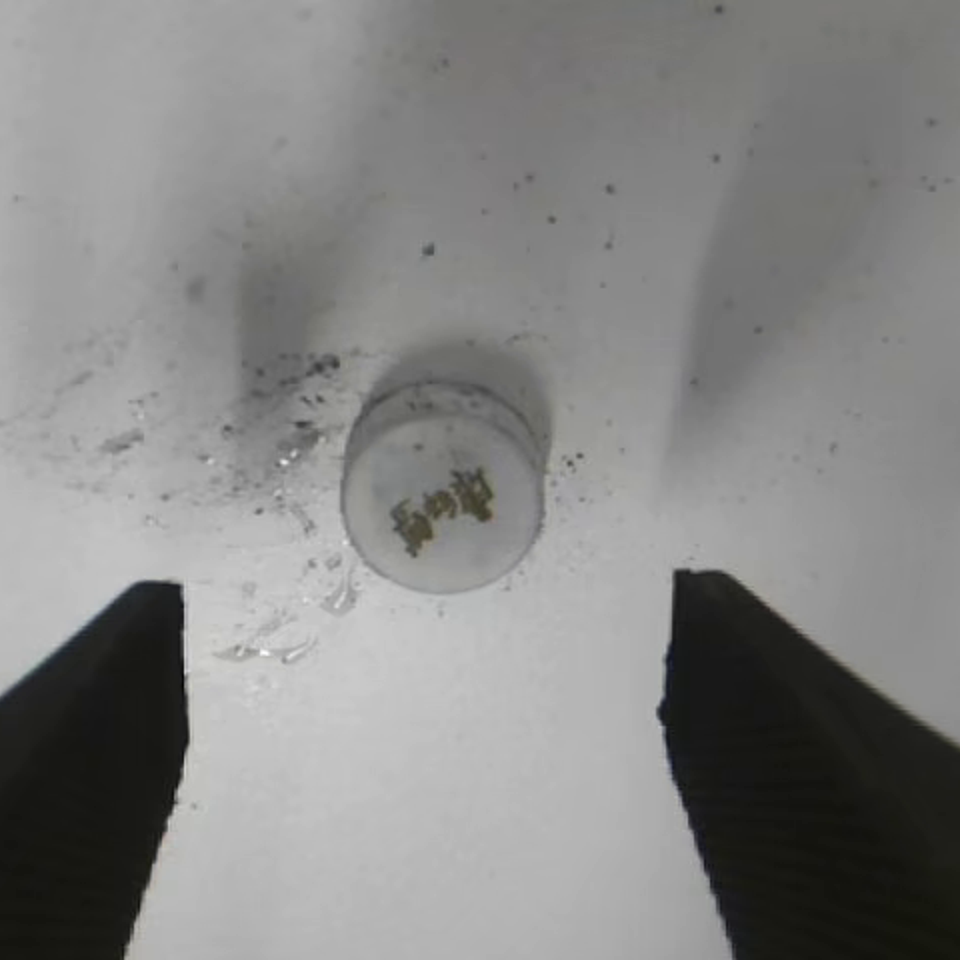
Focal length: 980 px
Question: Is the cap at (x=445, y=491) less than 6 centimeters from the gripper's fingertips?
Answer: Yes

